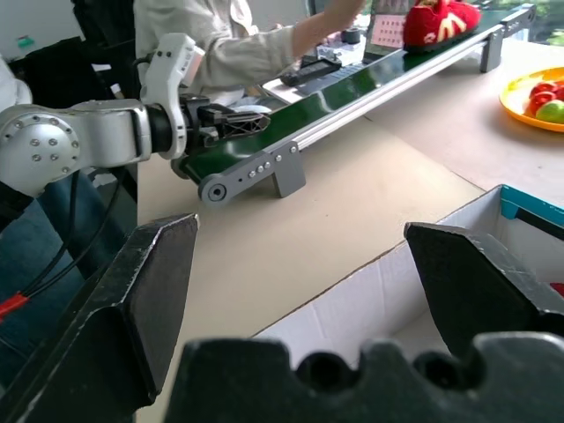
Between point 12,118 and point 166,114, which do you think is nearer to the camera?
point 12,118

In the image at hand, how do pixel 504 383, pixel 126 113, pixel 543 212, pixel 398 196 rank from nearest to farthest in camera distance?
pixel 504 383
pixel 543 212
pixel 126 113
pixel 398 196

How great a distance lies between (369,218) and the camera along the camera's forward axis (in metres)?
0.394

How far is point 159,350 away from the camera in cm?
7.0

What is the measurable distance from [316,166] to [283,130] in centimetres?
8.1

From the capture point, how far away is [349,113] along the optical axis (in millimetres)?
476

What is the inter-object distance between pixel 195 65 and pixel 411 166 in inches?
11.37

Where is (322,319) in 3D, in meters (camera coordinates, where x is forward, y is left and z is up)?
(0.229, -0.029, -0.072)

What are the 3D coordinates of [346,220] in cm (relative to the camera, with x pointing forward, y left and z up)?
(39.7, -7.7, -1.2)

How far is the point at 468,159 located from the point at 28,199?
476 millimetres

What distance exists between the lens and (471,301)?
7.3cm

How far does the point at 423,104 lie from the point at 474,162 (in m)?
0.179

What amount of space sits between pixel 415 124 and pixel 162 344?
53.2 cm

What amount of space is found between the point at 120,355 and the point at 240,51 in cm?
70.5

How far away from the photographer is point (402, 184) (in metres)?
0.427

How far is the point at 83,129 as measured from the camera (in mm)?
295

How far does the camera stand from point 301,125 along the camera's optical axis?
1.456 ft

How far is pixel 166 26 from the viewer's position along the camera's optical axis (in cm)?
73.5

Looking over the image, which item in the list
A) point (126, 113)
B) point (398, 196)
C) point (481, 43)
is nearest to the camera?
point (126, 113)

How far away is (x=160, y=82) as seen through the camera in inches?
13.60

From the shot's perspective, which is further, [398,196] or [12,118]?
[398,196]

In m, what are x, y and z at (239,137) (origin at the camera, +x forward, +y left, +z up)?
(0.417, 0.048, 0.087)

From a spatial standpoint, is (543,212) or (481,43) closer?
(543,212)
